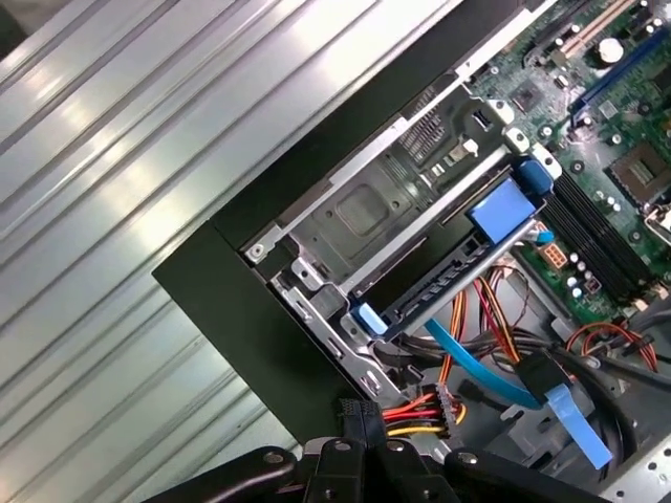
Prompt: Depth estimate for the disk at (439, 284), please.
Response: 21.0 cm.

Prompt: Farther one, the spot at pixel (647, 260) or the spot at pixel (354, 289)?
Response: The spot at pixel (647, 260).

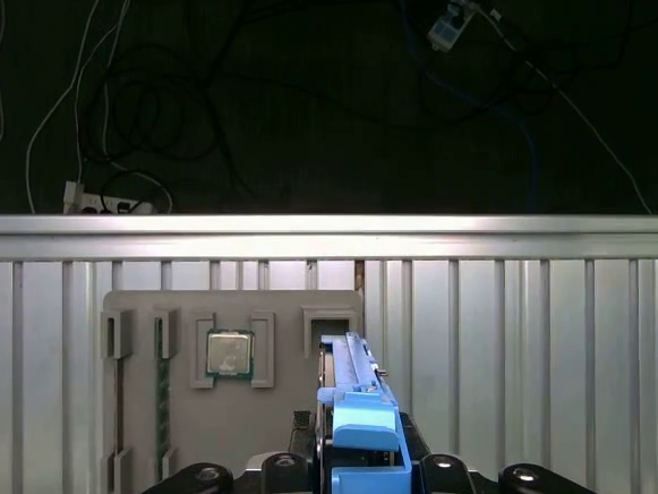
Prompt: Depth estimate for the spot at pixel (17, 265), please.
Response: 36.1 cm.

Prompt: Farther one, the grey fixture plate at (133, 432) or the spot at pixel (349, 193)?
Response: The spot at pixel (349, 193).

